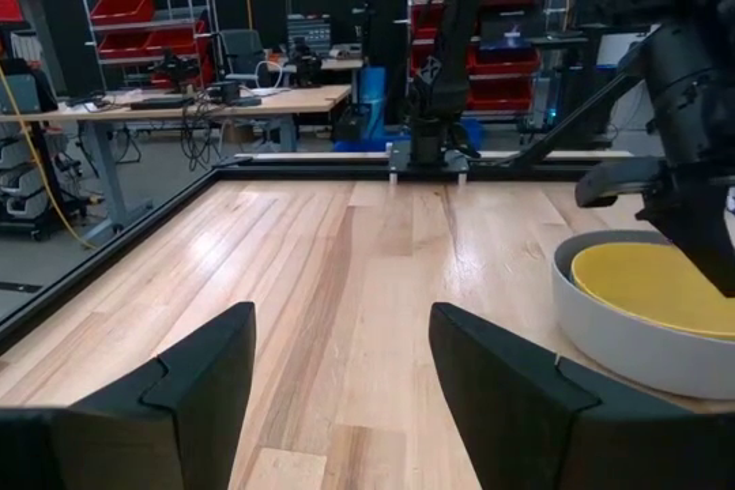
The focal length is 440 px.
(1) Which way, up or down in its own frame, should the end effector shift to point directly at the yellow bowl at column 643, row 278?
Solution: down
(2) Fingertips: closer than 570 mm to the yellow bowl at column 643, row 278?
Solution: yes
